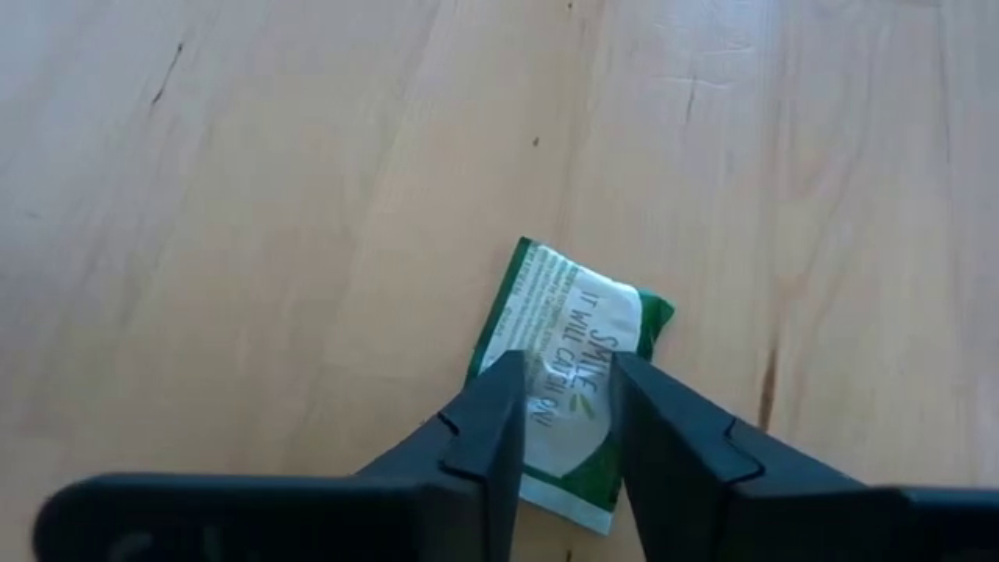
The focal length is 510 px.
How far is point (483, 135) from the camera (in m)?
0.117
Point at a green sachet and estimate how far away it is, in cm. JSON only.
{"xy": [573, 317], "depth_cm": 9.6}
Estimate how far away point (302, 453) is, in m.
0.095
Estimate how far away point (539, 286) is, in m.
0.098
